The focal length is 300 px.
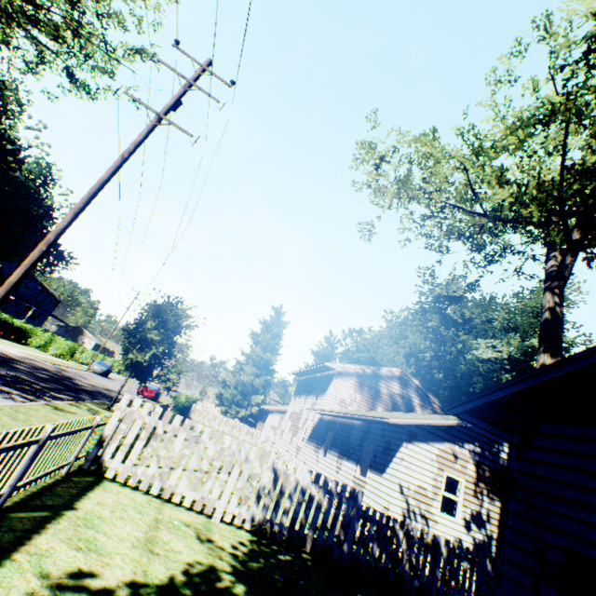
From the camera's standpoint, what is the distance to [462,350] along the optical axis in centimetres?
2959

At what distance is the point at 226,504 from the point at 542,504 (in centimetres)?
696

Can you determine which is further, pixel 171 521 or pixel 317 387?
pixel 317 387

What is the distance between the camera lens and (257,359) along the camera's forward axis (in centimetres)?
5053

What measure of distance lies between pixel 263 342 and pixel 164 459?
41135 millimetres

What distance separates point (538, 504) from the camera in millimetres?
4980

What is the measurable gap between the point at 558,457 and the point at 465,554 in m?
6.77

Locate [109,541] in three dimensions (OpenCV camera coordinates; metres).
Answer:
(-3.17, 4.10, 5.02)

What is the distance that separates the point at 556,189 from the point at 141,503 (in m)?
16.0

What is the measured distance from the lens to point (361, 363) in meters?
39.5

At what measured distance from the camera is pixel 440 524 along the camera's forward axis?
38.2ft

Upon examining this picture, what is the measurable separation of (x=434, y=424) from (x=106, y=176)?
14183 mm

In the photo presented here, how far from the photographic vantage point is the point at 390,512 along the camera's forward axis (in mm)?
11266

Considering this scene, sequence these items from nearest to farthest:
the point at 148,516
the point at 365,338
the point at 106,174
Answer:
the point at 148,516 < the point at 106,174 < the point at 365,338

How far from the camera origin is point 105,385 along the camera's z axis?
29.9 m

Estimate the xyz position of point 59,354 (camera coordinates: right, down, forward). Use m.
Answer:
(-30.84, 7.27, 38.47)

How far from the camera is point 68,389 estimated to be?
18078mm

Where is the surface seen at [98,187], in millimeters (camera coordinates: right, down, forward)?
(-4967, -2744, 7410)

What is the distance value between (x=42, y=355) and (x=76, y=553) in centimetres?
3655

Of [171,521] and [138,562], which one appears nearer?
[138,562]

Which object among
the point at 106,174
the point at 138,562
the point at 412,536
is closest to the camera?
the point at 138,562

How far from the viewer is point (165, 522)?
6496mm

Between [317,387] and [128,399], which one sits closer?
[128,399]
